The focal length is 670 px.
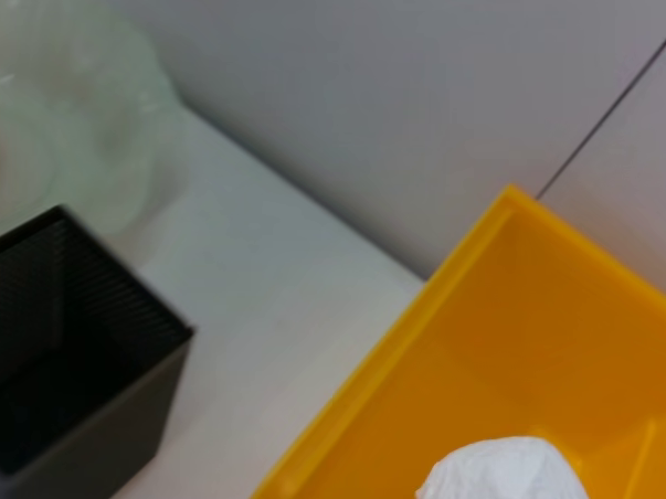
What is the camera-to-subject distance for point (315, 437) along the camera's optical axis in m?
0.212

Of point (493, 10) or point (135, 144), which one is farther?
point (135, 144)

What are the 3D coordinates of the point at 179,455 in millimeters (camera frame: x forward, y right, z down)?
(315, -72, 96)

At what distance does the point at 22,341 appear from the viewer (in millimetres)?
289

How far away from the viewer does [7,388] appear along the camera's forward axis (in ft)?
1.003

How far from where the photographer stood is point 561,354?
35.4cm

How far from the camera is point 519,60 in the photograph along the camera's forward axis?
32.1 cm

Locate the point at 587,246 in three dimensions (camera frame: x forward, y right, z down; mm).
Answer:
(320, 121, -1)

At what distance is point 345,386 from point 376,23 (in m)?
0.206

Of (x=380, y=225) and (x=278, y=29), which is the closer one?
(x=278, y=29)

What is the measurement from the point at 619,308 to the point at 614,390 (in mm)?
51

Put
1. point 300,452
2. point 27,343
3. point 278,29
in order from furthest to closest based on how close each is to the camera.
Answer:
point 278,29 > point 27,343 > point 300,452

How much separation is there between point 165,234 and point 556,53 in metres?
0.231

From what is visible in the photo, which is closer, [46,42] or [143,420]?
[143,420]

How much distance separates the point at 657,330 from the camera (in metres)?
0.317

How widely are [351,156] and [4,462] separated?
245mm

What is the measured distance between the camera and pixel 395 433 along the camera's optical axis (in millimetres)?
353

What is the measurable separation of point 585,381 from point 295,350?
0.155 metres

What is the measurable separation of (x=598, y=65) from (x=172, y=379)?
22.8 centimetres

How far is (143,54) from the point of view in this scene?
39.2cm

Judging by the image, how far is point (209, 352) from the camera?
0.354 metres

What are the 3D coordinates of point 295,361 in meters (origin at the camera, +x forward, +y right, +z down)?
(0.363, -0.020, 0.061)

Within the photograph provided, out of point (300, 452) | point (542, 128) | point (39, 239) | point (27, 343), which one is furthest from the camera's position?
point (542, 128)
